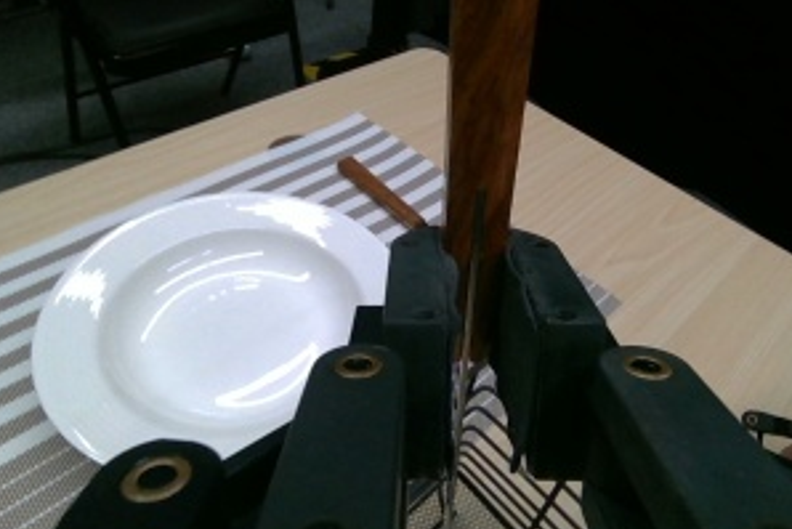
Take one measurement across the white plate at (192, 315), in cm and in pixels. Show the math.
Actual size ≈ 19.9 cm
Edge pixels: (91, 455), (293, 198)
Apparent size = sqrt((293 - 91)^2 + (455 - 198)^2) = 327 px
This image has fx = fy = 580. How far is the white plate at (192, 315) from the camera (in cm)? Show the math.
Distance from the camera = focal length * actual size / apparent size = 580 * 19.9 / 327 = 35.3 cm
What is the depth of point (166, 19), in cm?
107.0
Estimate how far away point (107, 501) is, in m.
0.06
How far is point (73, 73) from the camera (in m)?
1.21
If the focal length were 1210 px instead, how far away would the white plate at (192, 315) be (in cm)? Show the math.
Distance from the camera = focal length * actual size / apparent size = 1210 * 19.9 / 327 = 73.6 cm
